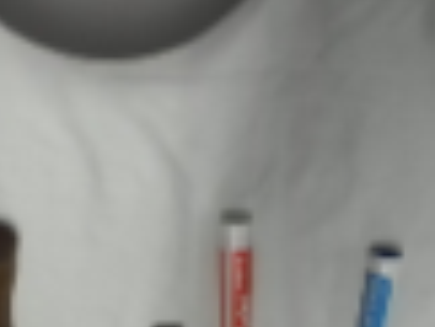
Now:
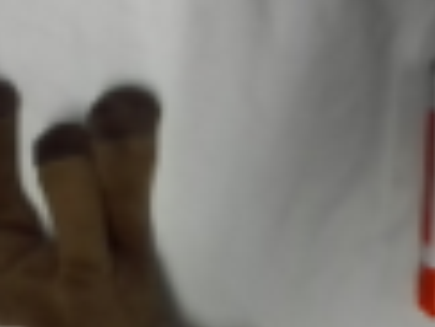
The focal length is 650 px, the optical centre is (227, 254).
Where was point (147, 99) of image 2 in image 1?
[8, 230]
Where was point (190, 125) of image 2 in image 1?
[41, 251]
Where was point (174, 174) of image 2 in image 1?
[29, 288]
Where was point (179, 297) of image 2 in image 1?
out of view
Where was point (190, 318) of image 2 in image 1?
out of view
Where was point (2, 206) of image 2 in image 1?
out of view
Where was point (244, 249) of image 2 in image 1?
out of view
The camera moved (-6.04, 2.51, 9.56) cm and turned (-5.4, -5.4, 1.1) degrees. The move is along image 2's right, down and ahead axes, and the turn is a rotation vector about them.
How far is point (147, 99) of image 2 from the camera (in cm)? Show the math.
In image 1: (8, 230)
Lens distortion: small
With the camera's turn undone = (8, 230) rotated by (5.4, 5.4, -1.1) degrees = (72, 173)
Disparity in x = 72 - 147 = -75 px
Pixels from centre = 72 - 227 = -155 px
Depth = (focal length * move right - pixels from centre * move ahead) / disparity = (650 * (-6.04) - (-155) * 9.56) / (-75) = (-3926 - (-1481.8)) / (-75) = -2444.2 / (-75) = 32.6 cm
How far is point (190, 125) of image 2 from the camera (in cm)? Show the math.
In image 1: (41, 251)
Lens distortion: small
With the camera's turn undone = (41, 251) rotated by (5.4, 5.4, -1.1) degrees = (104, 193)
Disparity in x = 104 - 190 = -86 px
Pixels from centre = 104 - 227 = -123 px
Depth = (focal length * move right - pixels from centre * move ahead) / disparity = (650 * (-6.04) - (-123) * 9.56) / (-86) = (-3926 - (-1175.88)) / (-86) = -2750.12 / (-86) = 32.0 cm
